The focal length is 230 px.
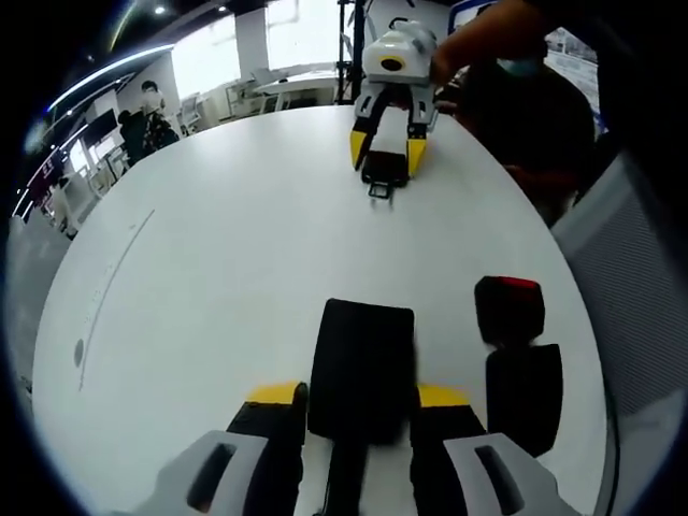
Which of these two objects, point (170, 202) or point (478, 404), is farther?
point (170, 202)

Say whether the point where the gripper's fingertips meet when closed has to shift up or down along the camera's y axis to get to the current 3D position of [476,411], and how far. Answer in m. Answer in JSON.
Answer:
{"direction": "down", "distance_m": 0.031}

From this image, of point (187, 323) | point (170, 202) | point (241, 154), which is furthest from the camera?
point (241, 154)

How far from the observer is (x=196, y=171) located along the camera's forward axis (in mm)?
304

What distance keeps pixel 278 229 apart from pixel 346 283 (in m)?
0.089

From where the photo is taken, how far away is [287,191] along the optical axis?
0.241m

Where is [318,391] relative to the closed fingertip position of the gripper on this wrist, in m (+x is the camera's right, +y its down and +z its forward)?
(-0.022, 0.001, -0.012)

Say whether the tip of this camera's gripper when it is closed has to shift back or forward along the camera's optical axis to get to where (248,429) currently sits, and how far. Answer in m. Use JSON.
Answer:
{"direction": "back", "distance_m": 0.058}

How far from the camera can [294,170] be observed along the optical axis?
27.1 centimetres

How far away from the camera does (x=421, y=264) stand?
0.596 feet

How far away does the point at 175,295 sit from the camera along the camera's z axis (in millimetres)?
164

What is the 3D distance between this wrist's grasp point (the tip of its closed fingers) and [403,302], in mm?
68

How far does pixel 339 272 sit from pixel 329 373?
0.087 metres

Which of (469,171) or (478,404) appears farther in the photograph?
(469,171)

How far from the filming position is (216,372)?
0.424 feet

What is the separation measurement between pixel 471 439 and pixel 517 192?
0.333 m

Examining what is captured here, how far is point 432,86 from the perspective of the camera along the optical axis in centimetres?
19.6

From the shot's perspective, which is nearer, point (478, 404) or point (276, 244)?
point (478, 404)

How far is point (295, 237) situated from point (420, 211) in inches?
4.98

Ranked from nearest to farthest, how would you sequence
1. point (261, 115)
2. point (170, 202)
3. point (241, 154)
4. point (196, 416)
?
point (196, 416) < point (170, 202) < point (241, 154) < point (261, 115)

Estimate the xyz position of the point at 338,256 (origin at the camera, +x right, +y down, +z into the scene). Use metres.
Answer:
(-0.014, -0.015, 0.186)

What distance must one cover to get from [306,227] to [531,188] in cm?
61.1

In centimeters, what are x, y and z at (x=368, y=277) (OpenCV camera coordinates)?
(1.0, 0.3, 17.4)

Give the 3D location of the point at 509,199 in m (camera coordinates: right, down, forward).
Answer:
(0.207, -0.101, 0.244)

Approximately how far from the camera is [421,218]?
21.3 centimetres

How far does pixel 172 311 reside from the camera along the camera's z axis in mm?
155
